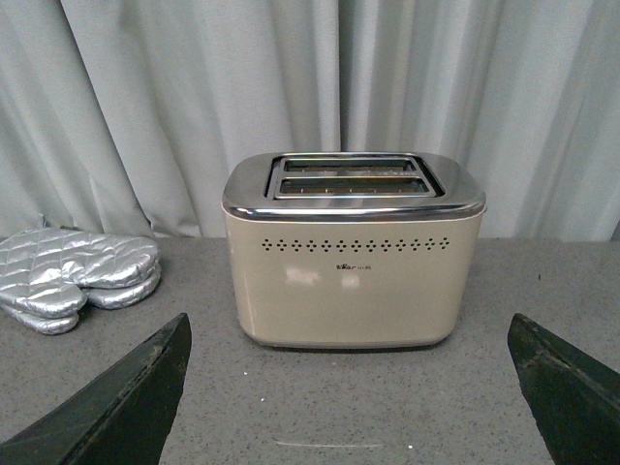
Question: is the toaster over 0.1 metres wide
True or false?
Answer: True

